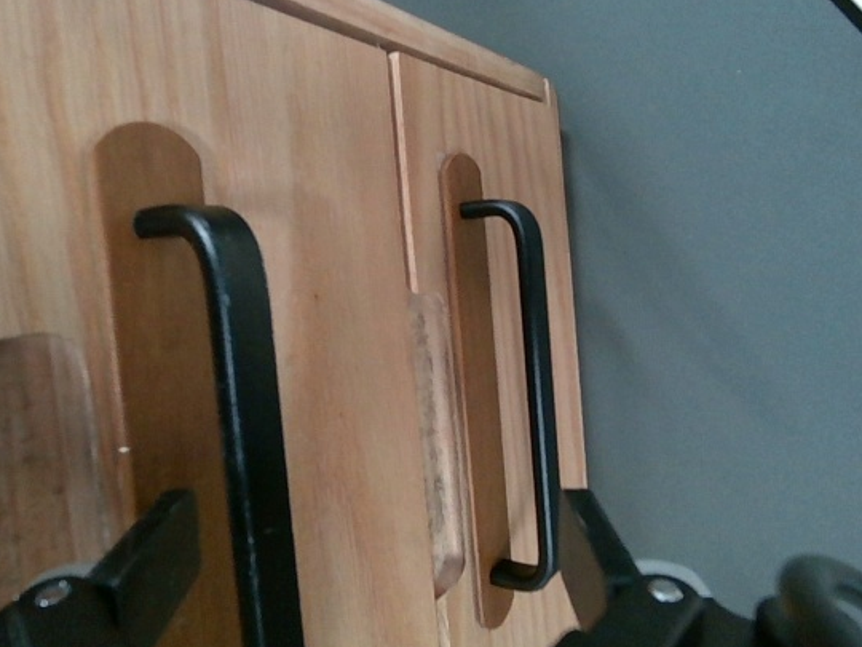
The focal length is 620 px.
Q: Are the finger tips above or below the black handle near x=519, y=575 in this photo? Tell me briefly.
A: The finger tips appear above the black handle near x=519, y=575 in the photo.
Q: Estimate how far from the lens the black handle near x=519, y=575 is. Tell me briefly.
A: Looks like 0.272 meters.
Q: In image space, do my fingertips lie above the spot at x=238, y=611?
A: Yes.
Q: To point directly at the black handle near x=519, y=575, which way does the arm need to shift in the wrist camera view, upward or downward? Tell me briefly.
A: The answer is down.
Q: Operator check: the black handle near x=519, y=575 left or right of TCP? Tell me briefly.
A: Right.
